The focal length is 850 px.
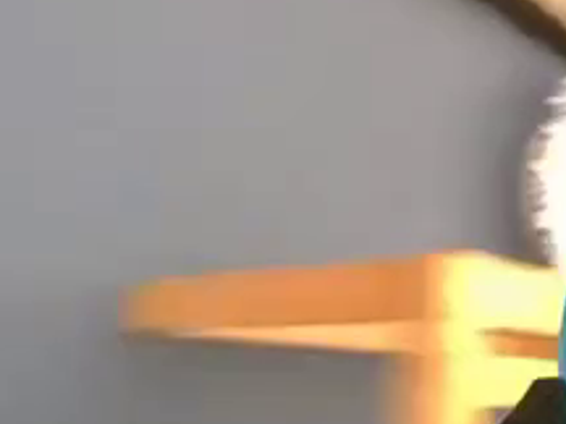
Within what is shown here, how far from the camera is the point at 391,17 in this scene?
0.523 metres

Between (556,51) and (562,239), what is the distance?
189 millimetres

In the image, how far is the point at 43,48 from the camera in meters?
0.372

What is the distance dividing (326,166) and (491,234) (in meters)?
0.160

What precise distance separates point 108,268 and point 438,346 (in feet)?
0.593

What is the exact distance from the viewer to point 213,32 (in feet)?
1.407

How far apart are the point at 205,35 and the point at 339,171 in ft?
0.334

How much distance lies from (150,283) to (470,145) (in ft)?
0.863

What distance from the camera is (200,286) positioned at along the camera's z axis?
1.092 feet

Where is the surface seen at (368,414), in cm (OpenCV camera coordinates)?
(4.7, 11.3, 47.0)

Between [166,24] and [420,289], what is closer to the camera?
[420,289]

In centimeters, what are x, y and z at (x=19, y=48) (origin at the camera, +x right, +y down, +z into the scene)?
(-9.6, -6.2, 36.5)

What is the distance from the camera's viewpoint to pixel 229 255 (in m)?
0.420

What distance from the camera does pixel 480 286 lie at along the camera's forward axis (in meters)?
0.251

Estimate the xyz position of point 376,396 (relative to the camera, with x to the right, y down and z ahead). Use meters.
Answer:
(0.052, 0.104, 0.477)

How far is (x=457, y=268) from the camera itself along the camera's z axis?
246 mm

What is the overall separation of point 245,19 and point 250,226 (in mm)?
103

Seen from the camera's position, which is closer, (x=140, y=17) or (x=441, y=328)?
(x=441, y=328)

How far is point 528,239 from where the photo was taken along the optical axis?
0.604 m

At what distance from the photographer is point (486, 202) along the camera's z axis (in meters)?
0.571

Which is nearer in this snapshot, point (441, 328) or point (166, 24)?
point (441, 328)
